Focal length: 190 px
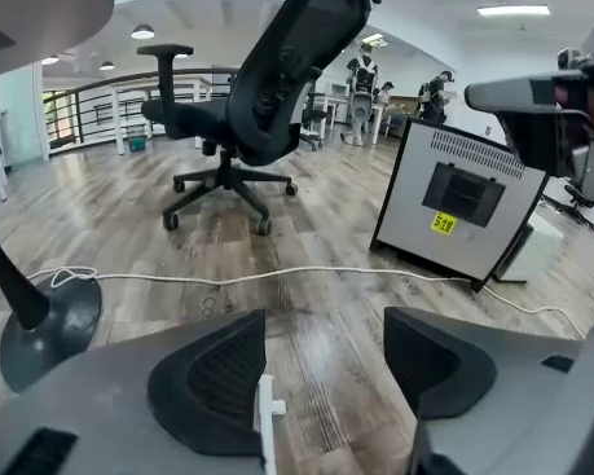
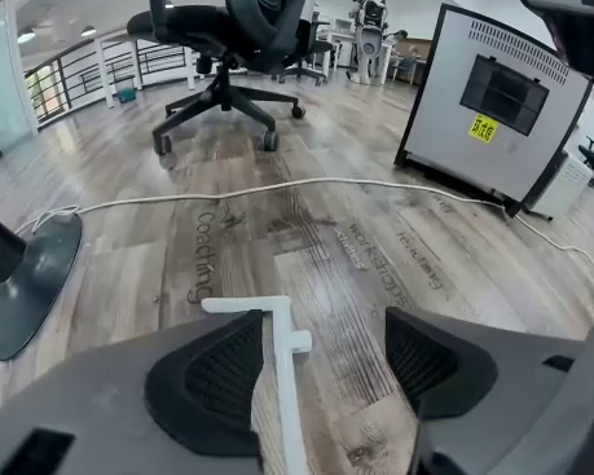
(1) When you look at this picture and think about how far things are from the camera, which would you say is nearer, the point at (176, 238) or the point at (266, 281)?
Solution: The point at (266, 281).
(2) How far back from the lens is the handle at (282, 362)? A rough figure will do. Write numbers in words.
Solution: Twenty-one centimetres.
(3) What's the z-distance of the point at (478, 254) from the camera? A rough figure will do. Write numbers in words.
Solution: Thirty-three centimetres.
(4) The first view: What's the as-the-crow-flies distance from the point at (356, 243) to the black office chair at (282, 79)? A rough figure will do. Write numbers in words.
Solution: Sixty-four centimetres.
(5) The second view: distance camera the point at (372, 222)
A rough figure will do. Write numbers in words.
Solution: Forty centimetres.
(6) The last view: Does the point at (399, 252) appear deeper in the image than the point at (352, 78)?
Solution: No.
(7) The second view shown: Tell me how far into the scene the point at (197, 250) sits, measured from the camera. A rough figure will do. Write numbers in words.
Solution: Thirty-five centimetres.
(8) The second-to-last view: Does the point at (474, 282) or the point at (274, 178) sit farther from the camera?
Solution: The point at (274, 178).
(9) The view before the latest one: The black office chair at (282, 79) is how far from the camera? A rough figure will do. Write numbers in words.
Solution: Fifty-one centimetres.
